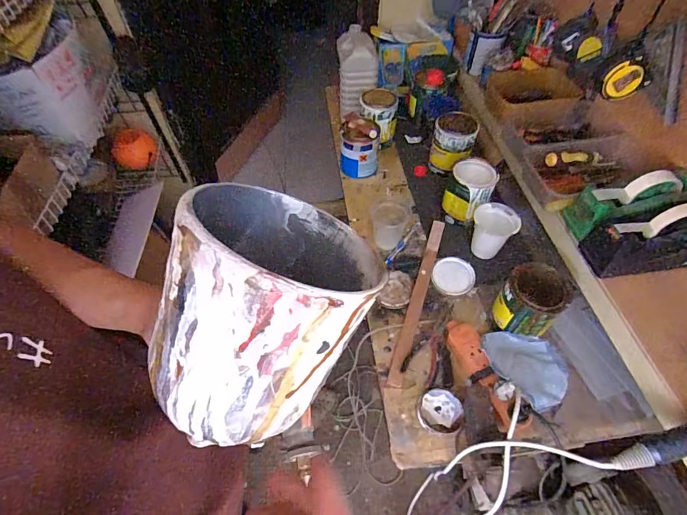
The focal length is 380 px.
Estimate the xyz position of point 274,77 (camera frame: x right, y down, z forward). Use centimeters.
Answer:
(-23.2, -60.1, 127.7)

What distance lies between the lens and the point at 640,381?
600 mm

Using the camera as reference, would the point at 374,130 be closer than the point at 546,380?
No

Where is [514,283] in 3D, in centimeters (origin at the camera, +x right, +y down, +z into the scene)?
(30.9, 4.7, 69.1)

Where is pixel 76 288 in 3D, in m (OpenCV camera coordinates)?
(-0.214, 0.025, 0.306)

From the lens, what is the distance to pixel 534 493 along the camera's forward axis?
0.845m

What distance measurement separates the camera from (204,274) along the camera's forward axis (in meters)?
0.119

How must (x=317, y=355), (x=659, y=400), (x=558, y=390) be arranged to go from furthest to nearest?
(x=558, y=390)
(x=659, y=400)
(x=317, y=355)

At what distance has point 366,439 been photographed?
1258mm

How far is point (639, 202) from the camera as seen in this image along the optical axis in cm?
67.0

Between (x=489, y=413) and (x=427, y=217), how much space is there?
467 millimetres

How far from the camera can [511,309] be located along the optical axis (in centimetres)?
68.3

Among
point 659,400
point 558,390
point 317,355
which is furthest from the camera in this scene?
point 558,390

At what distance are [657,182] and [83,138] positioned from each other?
4.192ft

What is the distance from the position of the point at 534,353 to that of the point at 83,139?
3.886 ft

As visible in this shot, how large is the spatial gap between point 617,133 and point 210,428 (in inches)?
40.19

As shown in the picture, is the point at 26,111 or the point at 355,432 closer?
the point at 26,111

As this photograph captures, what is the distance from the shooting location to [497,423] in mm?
626

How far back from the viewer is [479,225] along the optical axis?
779mm

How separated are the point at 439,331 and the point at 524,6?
86.5 cm

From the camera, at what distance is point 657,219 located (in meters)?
0.619

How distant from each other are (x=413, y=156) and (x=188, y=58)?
0.829m

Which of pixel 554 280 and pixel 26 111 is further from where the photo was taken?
pixel 26 111
